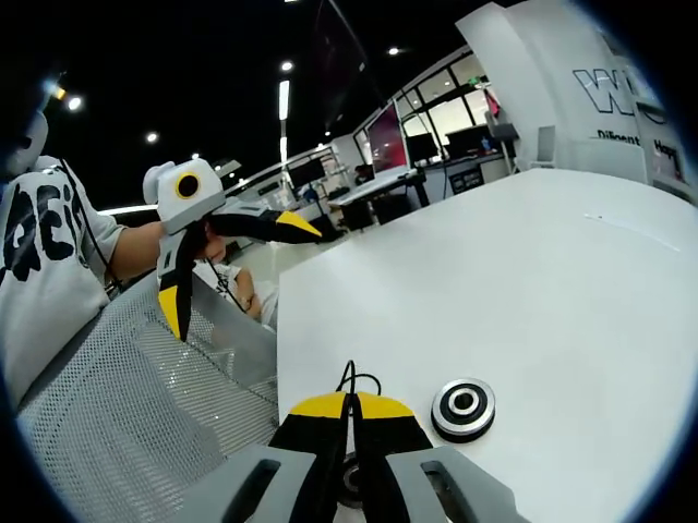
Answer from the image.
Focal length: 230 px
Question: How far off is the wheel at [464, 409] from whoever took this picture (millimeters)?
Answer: ~112 millimetres

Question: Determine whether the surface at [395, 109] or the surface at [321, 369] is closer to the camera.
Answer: the surface at [321, 369]

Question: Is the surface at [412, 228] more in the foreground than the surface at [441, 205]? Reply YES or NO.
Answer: YES

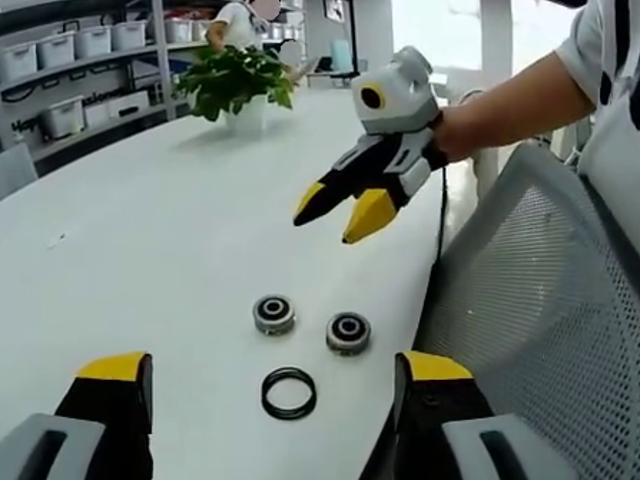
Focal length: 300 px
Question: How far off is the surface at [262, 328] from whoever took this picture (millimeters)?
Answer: ~283 millimetres

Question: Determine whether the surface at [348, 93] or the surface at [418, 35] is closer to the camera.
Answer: the surface at [348, 93]

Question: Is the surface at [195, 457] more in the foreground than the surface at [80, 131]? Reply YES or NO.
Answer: YES

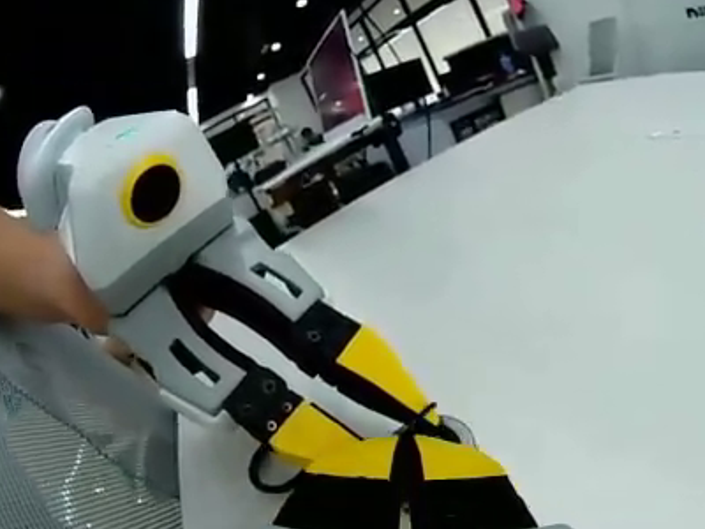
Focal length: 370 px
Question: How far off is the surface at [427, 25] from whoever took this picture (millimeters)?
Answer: ~3258 millimetres

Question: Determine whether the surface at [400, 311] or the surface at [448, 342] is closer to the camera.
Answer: the surface at [448, 342]

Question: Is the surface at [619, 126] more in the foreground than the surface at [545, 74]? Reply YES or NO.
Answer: YES

